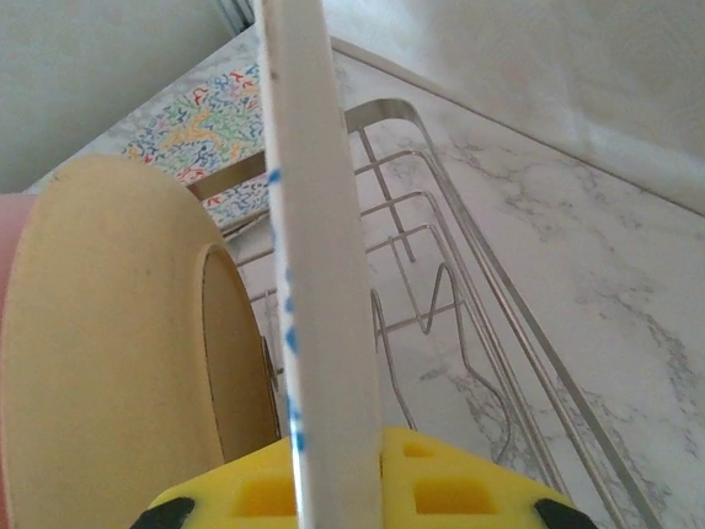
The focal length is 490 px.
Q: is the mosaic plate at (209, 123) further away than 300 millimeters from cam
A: Yes
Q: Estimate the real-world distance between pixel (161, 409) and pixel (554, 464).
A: ~189 millimeters
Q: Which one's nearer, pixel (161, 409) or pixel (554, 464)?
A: Pixel (161, 409)
